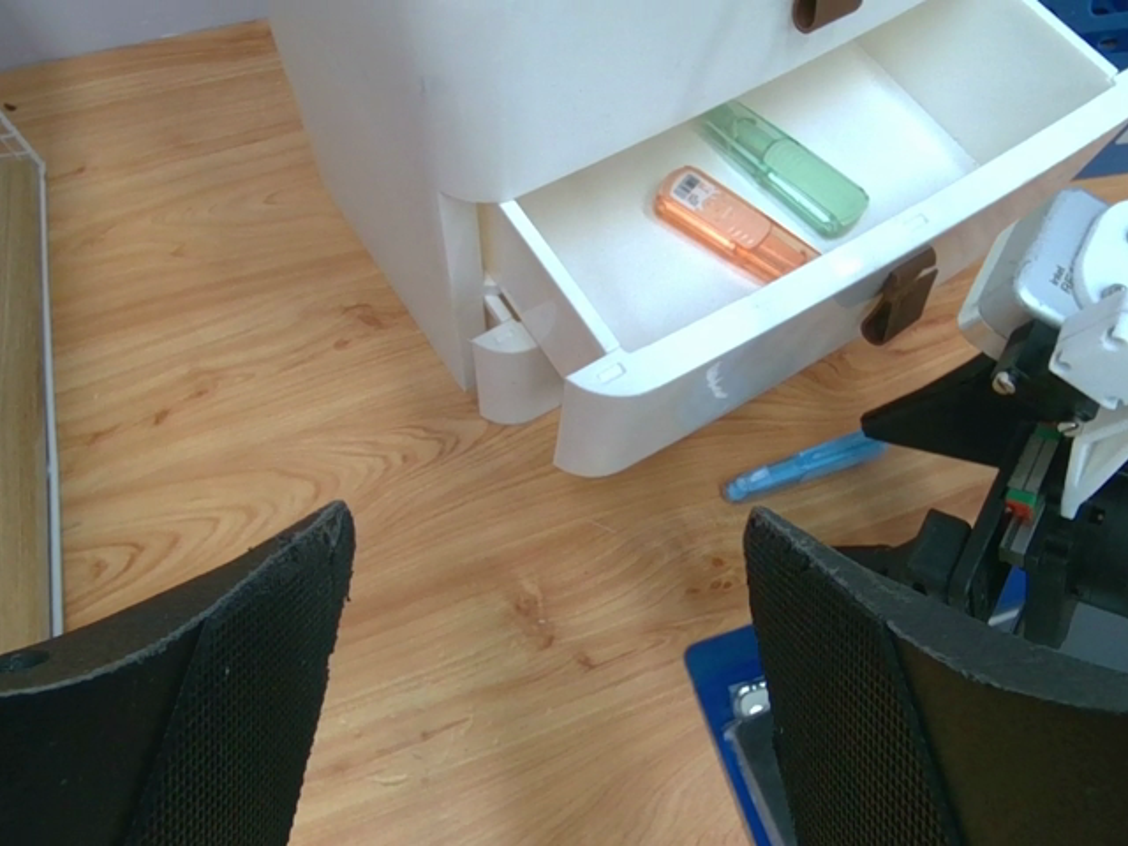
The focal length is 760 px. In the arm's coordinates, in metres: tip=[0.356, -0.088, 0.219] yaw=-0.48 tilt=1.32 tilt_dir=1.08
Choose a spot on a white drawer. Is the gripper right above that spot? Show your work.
White drawer: at (959, 106)
Where the gripper would land: (539, 670)
Offset right in the picture ≈ 0.189 m
Offset up in the picture ≈ 0.236 m
Picture right, in the arm's axes = (cos(yaw), sin(yaw)) = (cos(-0.48), sin(-0.48)) = (0.887, -0.462)
Picture up, in the arm's axes = (-sin(yaw), cos(yaw)) = (0.462, 0.887)
Move = offset right × picture right + offset up × picture up = 0.189 × (0.887, -0.462) + 0.236 × (0.462, 0.887) = (0.277, 0.122) m
New position = tip + move = (0.356, -0.088) + (0.277, 0.122) = (0.633, 0.034) m
Distance to move = √(0.277² + 0.122²) = 0.303 m
Lined up (within 0.02 m)? 0.303 ≥ 0.02, so no
